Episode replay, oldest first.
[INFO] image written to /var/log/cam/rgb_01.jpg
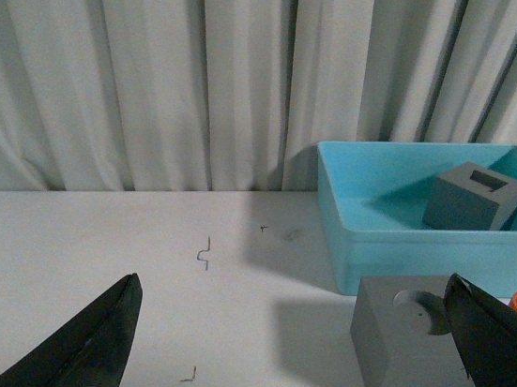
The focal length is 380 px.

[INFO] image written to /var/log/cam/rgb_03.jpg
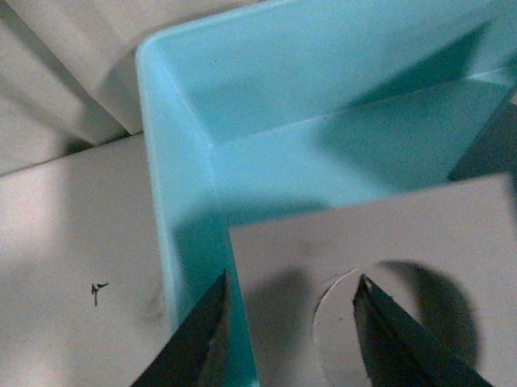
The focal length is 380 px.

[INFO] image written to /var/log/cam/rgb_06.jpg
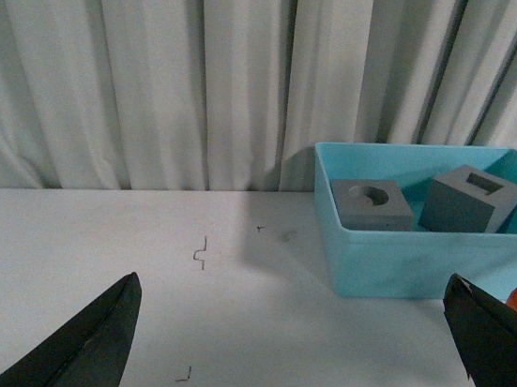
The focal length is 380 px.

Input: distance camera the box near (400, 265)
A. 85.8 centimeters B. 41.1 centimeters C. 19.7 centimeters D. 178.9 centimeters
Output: B
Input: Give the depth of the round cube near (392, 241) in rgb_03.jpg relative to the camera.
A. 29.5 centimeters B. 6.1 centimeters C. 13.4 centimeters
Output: C
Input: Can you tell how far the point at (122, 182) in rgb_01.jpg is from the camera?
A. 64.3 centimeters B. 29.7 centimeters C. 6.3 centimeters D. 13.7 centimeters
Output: A
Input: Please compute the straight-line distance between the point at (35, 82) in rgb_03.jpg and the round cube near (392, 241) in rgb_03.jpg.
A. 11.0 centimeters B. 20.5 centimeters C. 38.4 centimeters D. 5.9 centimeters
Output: B
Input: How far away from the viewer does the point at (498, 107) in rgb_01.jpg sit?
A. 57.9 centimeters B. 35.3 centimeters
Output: A
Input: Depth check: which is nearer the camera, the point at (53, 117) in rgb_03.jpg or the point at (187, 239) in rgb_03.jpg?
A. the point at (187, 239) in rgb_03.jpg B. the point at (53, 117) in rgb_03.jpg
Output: A
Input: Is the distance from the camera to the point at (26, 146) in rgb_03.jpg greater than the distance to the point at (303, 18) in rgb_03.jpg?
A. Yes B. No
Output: A
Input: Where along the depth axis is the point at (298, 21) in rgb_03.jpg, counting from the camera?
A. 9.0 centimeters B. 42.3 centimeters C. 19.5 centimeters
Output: C
